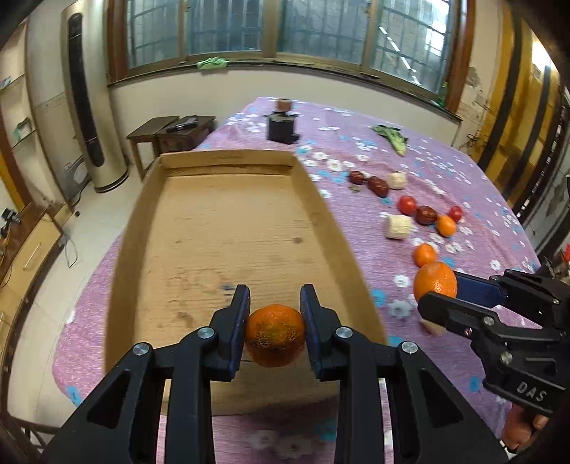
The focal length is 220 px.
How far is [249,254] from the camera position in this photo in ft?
0.721

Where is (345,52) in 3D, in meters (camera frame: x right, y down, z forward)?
(0.483, -1.228, 1.052)

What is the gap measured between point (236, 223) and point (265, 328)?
166 millimetres

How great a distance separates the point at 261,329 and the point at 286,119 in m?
0.400

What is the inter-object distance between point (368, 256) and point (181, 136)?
125.6cm

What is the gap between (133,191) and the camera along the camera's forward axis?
1473mm

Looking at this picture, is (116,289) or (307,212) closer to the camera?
(116,289)

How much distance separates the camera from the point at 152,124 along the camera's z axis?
4.101 feet

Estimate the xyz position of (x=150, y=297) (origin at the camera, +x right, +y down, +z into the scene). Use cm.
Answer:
(-11.3, 5.7, 17.2)

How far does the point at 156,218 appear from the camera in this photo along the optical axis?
23.6 centimetres

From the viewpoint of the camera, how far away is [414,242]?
0.853 ft

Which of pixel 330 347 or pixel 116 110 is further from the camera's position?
pixel 116 110

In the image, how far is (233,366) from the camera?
68 mm

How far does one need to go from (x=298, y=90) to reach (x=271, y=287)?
1.357m

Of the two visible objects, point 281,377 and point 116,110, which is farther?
point 116,110

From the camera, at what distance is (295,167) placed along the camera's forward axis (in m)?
0.320

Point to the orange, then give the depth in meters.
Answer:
[274,334], 0.093 meters

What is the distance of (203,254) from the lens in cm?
21.1
